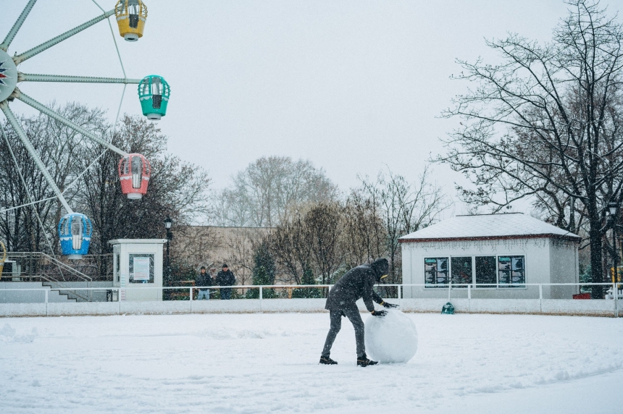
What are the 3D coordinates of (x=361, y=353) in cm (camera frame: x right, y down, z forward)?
(75, 218, 1080)

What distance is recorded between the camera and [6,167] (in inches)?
1699

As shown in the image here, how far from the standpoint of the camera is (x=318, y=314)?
1072 inches

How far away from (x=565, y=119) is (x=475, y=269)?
25.8 feet

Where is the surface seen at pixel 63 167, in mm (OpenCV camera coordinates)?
(-15321, -2438, 44812)

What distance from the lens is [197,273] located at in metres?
40.6

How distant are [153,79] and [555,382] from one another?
22840 mm

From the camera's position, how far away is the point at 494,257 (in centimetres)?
3006

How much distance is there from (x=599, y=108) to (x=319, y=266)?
16.4 meters

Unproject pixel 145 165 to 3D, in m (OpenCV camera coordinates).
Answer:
(-6.79, -1.70, 29.64)

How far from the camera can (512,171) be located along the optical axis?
37.2 metres

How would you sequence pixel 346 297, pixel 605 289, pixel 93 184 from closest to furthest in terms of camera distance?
pixel 346 297 < pixel 605 289 < pixel 93 184

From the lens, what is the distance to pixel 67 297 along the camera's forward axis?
32.1m

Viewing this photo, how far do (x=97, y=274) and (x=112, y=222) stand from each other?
4672 millimetres

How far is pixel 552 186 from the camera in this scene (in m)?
41.4

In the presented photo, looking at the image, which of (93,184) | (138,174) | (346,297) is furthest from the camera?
(93,184)

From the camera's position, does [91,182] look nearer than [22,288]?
No

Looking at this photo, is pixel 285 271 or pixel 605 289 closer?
pixel 605 289

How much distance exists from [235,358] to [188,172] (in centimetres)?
3431

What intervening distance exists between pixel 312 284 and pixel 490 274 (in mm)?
8072

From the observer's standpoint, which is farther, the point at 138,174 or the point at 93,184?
the point at 93,184

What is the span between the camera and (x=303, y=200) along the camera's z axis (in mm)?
58188

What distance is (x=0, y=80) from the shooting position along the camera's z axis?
98.3ft
